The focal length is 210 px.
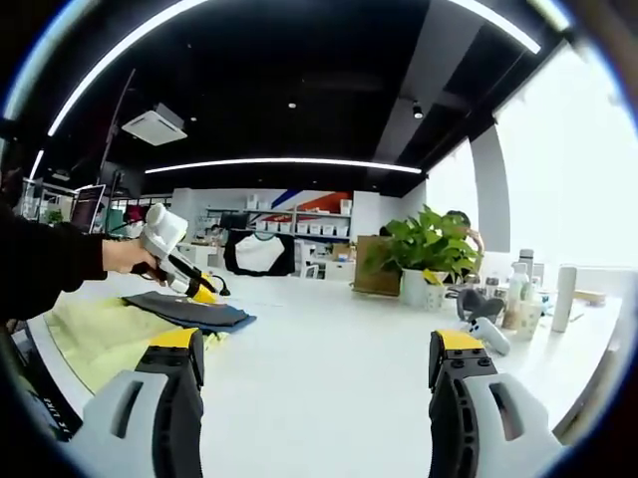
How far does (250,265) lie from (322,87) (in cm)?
234.1

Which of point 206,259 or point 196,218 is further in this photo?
point 196,218

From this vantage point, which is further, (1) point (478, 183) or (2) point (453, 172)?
(2) point (453, 172)

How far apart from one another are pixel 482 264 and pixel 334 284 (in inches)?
28.65

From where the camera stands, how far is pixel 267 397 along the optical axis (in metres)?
0.189

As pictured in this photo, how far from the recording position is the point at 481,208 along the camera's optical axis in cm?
206.8

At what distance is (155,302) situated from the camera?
1.301ft

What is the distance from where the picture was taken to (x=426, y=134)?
2.722 m

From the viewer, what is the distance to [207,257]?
3600mm

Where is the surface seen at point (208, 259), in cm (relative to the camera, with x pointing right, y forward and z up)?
(-206.4, 365.2, -40.5)

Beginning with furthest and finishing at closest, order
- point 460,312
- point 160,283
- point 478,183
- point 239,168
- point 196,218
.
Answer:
point 196,218 → point 239,168 → point 478,183 → point 460,312 → point 160,283

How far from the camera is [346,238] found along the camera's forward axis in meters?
5.211

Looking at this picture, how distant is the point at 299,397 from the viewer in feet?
0.648

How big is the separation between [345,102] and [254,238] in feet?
7.636

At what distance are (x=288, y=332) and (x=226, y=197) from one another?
19.337 ft

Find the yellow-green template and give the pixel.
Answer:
[95,334]

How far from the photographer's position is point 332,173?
5116 mm

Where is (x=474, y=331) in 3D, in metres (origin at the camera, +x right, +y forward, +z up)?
(0.329, 0.316, -0.194)

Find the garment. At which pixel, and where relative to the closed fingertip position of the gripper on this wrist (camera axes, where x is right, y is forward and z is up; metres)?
(189,310), offset (-0.310, 0.283, -0.114)
